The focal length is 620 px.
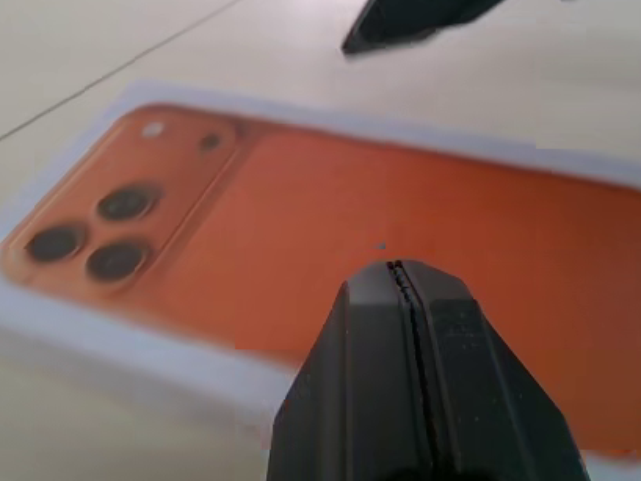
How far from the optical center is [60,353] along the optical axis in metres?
0.15

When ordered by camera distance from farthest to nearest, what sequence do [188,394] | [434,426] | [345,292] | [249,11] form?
[249,11]
[188,394]
[345,292]
[434,426]

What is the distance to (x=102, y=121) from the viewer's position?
0.20m

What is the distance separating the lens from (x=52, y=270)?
6.17 inches

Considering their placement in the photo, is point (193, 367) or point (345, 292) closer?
point (345, 292)

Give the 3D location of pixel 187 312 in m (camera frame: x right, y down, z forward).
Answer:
(-0.031, 0.017, 0.143)

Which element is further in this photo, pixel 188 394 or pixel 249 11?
pixel 249 11

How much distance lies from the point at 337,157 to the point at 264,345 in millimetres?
63

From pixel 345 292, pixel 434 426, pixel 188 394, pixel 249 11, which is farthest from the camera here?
pixel 249 11

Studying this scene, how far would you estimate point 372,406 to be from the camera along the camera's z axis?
0.06m

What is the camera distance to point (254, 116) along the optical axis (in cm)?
19.0

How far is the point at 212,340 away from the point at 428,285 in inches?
2.73

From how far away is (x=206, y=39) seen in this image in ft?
1.33

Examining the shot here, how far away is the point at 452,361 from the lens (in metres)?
0.07

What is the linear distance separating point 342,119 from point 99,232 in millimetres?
76

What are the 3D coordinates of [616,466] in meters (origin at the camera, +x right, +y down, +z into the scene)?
(0.052, 0.040, 0.107)

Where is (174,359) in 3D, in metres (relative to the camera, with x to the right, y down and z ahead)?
(-0.031, 0.026, 0.135)

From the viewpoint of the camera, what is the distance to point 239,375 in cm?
13.0

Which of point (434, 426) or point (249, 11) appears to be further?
point (249, 11)

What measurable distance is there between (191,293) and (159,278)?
0.01 meters

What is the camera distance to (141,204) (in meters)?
0.17

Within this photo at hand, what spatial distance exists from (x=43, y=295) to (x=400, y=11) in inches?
4.75
